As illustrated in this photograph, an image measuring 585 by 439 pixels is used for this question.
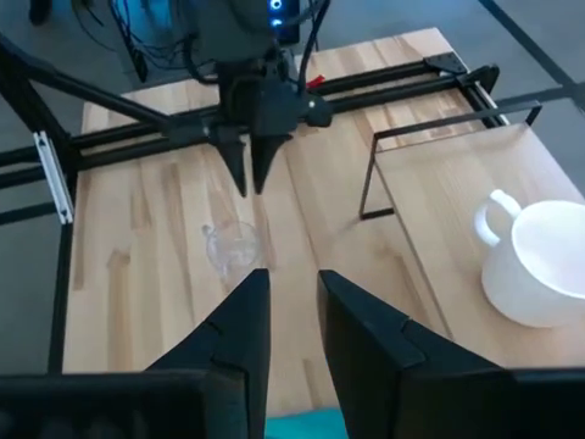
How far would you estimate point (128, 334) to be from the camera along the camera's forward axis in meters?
0.54

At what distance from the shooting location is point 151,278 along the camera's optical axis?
58.0 cm

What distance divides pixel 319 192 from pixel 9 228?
1703 millimetres

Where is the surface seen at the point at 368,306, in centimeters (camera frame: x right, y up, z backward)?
(1.6, -1.8, -8.4)

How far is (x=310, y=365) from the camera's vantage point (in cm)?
50.6

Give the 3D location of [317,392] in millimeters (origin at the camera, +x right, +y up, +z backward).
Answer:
(30, -212, -488)

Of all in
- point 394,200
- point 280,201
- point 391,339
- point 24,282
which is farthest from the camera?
point 24,282

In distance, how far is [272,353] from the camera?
1.693 feet

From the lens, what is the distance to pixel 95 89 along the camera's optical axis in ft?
1.92

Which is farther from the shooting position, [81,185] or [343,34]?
[343,34]

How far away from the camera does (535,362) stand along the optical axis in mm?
358

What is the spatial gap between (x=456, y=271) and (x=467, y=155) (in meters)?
0.16

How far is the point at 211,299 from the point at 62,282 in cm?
23.8

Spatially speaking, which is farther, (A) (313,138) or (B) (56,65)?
(B) (56,65)

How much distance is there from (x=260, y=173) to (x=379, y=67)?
0.47 m

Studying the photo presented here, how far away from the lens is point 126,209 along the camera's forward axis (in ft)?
2.13

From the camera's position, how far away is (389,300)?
0.55 meters
